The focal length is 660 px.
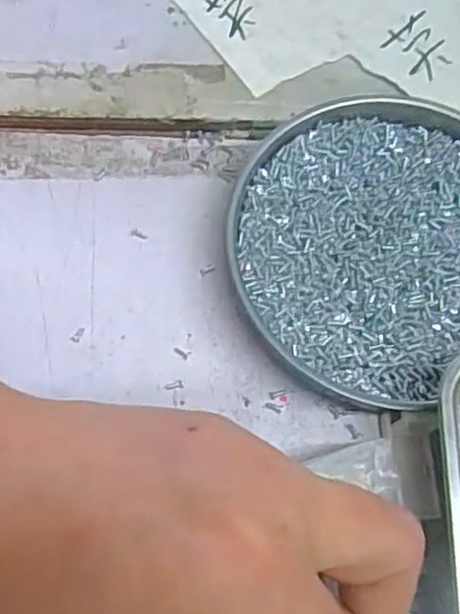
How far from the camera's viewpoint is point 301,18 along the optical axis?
0.328 metres

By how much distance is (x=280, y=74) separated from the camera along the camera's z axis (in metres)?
0.313

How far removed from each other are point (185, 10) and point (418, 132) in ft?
0.414

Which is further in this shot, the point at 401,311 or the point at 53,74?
the point at 53,74

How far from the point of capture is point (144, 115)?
0.303m

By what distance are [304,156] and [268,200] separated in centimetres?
2.7

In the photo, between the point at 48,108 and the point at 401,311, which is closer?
the point at 401,311

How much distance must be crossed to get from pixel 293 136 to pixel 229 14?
8.1 cm

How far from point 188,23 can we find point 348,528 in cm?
25.7

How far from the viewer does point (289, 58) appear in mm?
316

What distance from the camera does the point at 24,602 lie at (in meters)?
0.125

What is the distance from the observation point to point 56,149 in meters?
0.302

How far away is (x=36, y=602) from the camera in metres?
0.125

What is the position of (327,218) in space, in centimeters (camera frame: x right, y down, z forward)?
(4.2, -3.7, 28.5)

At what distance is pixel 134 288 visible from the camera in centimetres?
28.1

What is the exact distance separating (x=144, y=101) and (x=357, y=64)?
10.2cm

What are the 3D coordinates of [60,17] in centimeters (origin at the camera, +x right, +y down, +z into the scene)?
(-7.8, -13.4, 32.0)

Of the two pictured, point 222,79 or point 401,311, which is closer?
point 401,311

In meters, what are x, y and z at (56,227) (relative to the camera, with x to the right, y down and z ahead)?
(-0.075, -0.034, 0.291)

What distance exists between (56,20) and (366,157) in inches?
6.21

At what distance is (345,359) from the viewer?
262mm
